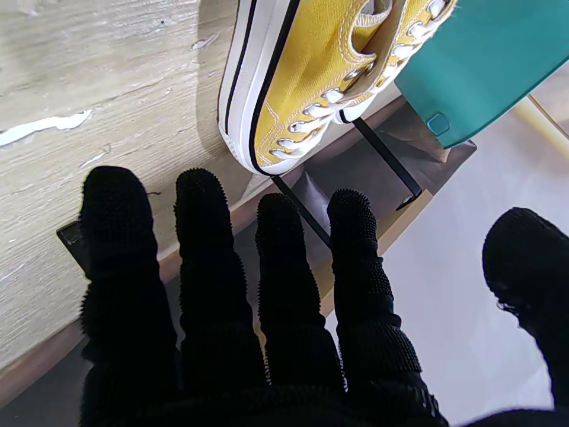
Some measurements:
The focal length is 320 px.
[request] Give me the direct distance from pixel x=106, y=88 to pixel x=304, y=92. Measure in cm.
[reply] 9.3
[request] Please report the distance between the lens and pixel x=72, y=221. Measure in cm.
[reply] 21.0
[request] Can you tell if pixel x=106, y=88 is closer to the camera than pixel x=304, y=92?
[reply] yes
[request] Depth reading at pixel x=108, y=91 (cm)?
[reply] 14.2
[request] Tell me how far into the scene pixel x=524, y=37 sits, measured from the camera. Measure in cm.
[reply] 38.7
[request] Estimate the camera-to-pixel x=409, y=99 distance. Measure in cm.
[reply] 49.2
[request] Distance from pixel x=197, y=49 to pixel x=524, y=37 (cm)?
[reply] 42.4
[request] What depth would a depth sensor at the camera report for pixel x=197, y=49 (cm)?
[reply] 16.0
